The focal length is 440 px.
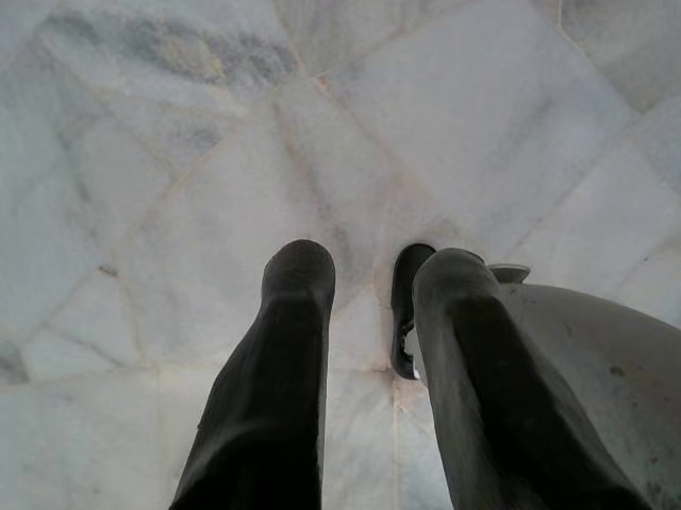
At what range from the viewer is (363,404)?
0.639m

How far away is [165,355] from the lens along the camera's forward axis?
0.656 m

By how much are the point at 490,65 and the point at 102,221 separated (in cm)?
60.8

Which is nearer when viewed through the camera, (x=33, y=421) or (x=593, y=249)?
(x=593, y=249)

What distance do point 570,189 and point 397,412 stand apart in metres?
0.405

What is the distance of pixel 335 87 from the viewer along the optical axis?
0.615m

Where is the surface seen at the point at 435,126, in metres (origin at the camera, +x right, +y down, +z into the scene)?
(0.130, -0.181, 0.612)

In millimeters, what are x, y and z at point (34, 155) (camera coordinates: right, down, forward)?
(-465, -150, 651)

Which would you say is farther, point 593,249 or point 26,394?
point 26,394

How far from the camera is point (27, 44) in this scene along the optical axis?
64.3cm

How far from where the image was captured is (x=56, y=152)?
64.8 centimetres

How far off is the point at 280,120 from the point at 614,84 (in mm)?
469

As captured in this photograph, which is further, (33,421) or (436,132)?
(33,421)

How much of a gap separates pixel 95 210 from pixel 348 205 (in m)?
0.381

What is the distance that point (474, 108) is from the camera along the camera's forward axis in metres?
0.609

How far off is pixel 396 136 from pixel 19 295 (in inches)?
24.43

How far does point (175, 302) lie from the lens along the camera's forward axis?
0.650 metres

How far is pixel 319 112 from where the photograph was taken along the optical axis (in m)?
0.619

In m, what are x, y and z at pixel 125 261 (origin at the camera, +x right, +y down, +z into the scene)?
(-0.328, 0.010, 0.651)

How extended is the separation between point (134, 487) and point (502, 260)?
2.166 ft

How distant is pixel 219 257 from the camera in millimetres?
641
